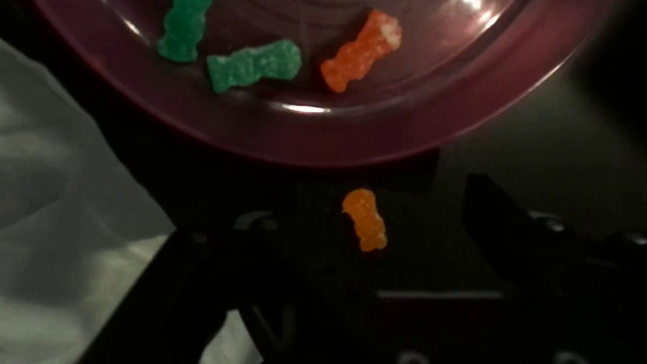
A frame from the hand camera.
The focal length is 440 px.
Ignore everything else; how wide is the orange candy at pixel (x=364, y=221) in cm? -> about 1.2 cm
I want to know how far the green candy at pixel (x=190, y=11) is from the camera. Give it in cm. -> about 13.1 cm
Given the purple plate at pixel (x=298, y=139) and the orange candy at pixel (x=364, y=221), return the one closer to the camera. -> the purple plate
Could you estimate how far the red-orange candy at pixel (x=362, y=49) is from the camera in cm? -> about 14.3 cm
